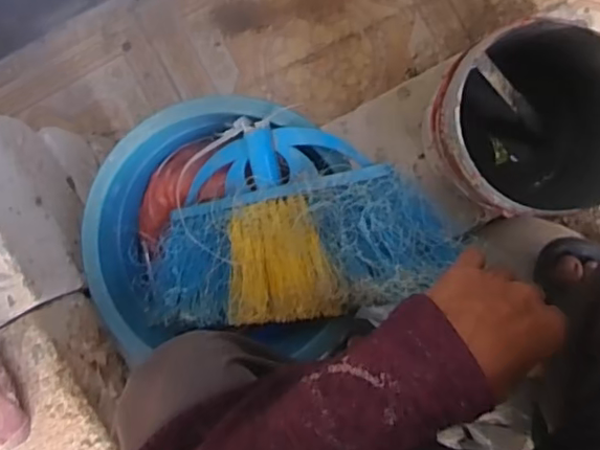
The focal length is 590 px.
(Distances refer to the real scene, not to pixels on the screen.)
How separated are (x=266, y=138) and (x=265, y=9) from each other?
400mm

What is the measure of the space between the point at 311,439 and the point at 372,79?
0.617m

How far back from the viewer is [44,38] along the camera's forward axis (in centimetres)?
85.1

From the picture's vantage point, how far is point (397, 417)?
303 millimetres

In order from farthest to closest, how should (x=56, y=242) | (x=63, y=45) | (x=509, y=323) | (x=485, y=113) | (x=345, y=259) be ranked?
1. (x=63, y=45)
2. (x=485, y=113)
3. (x=56, y=242)
4. (x=345, y=259)
5. (x=509, y=323)

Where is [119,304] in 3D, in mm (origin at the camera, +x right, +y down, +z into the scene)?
(-164, 71, 541)

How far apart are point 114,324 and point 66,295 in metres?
0.049

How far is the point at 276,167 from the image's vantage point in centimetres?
51.6

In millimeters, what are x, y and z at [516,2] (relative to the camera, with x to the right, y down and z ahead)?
(304, -312, 810)

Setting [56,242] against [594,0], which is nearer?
[56,242]

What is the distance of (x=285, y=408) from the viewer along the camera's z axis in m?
0.325

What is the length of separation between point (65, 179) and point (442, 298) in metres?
0.476

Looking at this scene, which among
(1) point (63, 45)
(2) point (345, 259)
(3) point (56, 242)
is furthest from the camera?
(1) point (63, 45)

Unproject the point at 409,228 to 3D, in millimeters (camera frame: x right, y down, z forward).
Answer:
(83, 2, 445)

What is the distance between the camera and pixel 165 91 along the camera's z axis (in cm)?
85.4

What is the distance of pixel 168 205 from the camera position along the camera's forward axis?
591mm

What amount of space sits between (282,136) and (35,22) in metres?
0.506

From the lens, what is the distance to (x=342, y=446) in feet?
1.005

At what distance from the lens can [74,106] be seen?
2.818 feet

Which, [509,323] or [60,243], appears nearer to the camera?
[509,323]

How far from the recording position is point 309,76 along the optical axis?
0.834 m

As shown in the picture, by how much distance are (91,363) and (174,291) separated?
0.304 feet

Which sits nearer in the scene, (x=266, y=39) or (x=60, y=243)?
(x=60, y=243)
